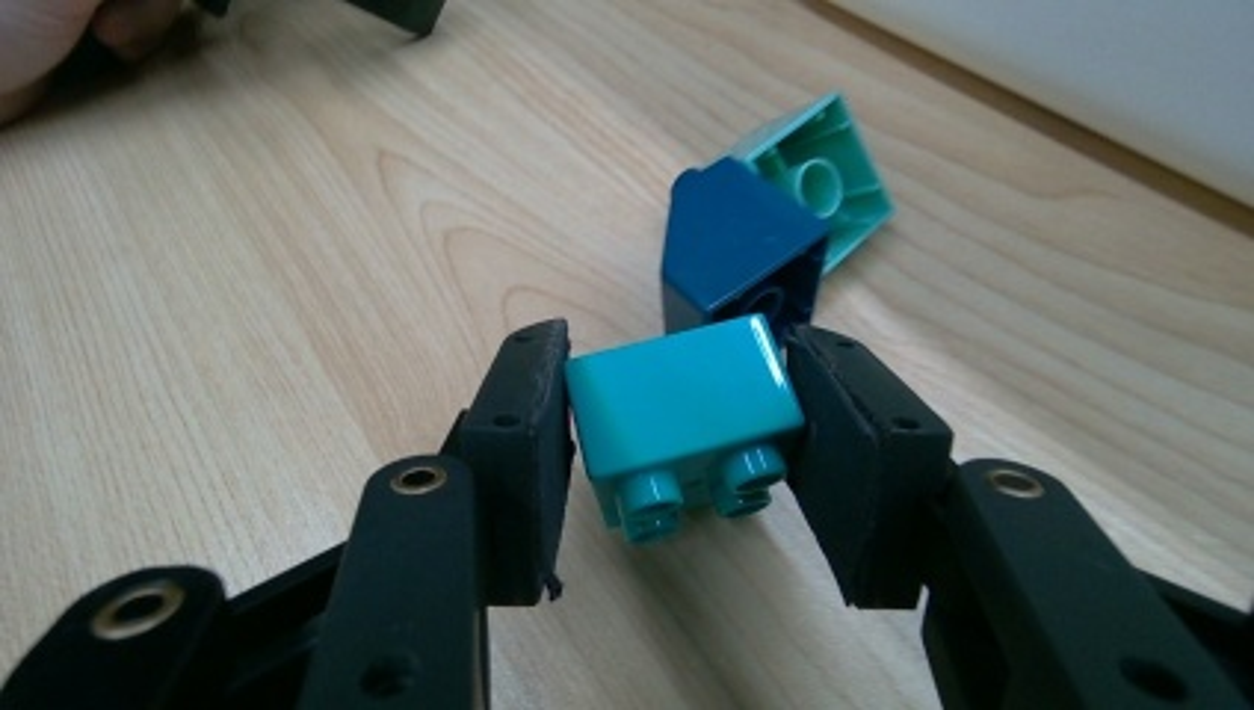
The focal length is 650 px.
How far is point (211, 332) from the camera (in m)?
0.162
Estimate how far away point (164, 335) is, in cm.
16.3
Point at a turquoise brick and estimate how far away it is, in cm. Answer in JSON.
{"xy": [684, 406], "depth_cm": 8.3}
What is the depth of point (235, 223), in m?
0.186
